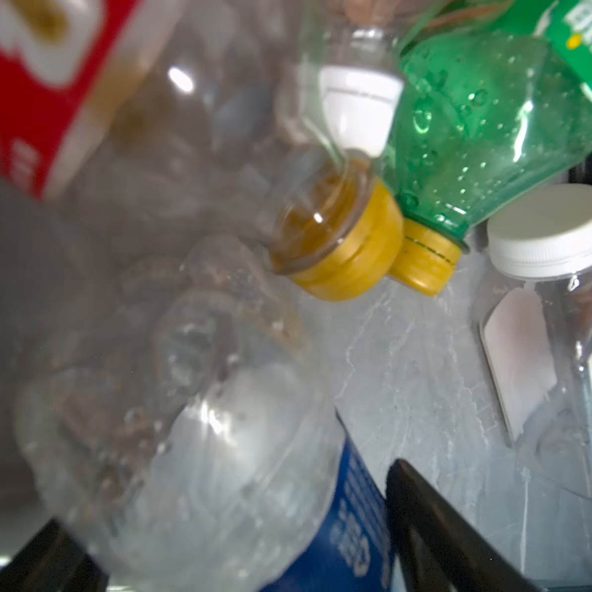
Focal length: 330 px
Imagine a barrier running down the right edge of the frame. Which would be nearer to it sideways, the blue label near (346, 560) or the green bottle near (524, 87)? the green bottle
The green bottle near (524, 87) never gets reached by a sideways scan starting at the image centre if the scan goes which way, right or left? left
